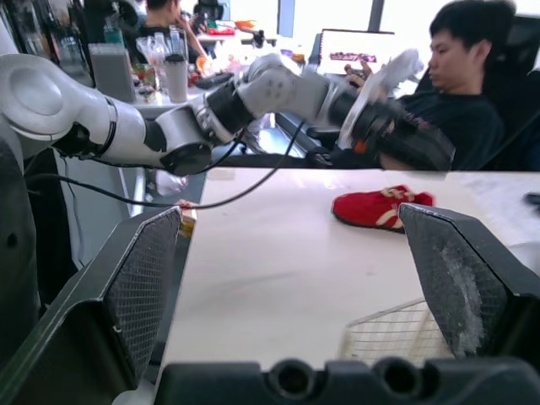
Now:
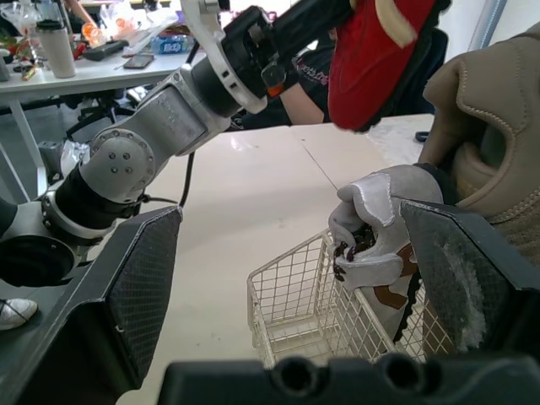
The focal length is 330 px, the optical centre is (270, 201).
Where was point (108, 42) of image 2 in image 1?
[217, 74]
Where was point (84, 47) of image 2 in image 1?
[197, 77]
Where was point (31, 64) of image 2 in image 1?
[153, 89]
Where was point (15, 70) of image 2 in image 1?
[140, 93]
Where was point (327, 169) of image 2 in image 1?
hidden
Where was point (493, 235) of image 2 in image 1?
on the gripper
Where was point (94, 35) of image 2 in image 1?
[207, 67]
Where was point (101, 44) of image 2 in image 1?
[211, 75]
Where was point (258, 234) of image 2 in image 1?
[345, 278]
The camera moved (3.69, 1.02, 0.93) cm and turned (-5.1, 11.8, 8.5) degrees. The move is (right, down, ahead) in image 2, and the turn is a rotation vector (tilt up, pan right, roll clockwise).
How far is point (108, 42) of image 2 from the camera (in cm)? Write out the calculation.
In image 1: (217, 74)
Lens distortion: small
Without the rotation = (217, 74) rotated by (5.1, -11.8, -8.5) degrees = (117, 45)
Disparity in x = 117 - 108 = 9 px, too small to triangulate
Estimated depth ~ 126.2 cm
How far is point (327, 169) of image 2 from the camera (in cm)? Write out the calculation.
In image 1: hidden, so can't triangulate
Estimated depth ~ 61.4 cm
